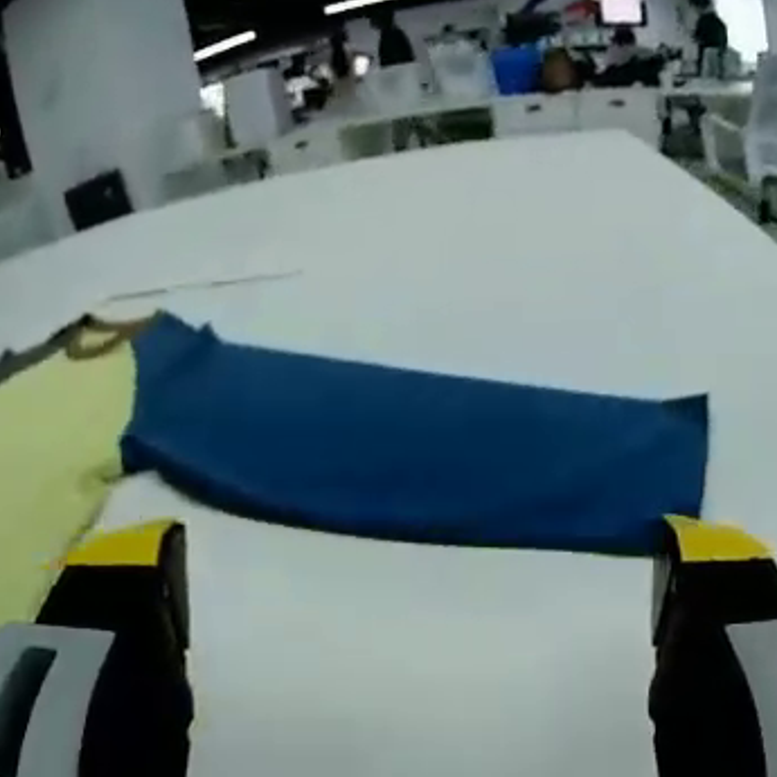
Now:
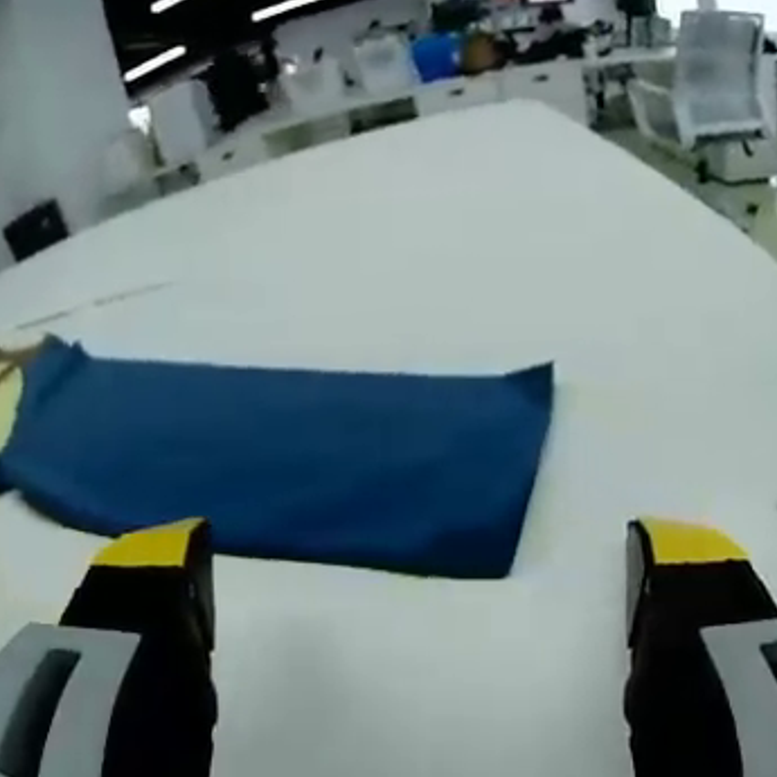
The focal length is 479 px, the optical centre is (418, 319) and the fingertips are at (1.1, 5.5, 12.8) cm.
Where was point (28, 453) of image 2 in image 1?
[163, 435]
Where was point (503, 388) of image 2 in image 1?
[664, 412]
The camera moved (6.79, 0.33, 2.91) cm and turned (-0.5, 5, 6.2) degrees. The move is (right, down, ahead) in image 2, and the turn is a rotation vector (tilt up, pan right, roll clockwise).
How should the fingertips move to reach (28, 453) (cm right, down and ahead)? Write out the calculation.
In image 1: (163, 435)
Lens distortion: too large to triangulate
Estimated depth: about 20.5 cm
Right of the camera: about -23.2 cm
Down from the camera: about 8.0 cm
From the fingertips = (right, down, depth) - fingertips = (-23.2, 8.0, 20.5) - (1.1, 5.5, 12.8) = (-24.3, 2.5, 7.7) cm
Would the fingertips close on that exact spot? no
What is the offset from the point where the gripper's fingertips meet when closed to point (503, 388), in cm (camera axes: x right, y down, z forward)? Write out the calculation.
In image 1: (664, 412)
Lens distortion: too large to triangulate
Estimated depth: about 18.4 cm
Right of the camera = (x - centre x) * depth / focal length = (503 - 418) * 18.4 / 479 = 3.3 cm
Down from the camera = (y - centre y) * depth / focal length = (388 - 319) * 18.4 / 479 = 2.7 cm
From the fingertips = (right, down, depth) - fingertips = (3.3, 2.7, 18.4) - (1.1, 5.5, 12.8) = (2.2, -2.8, 5.6) cm
Would the fingertips close on that exact spot? no
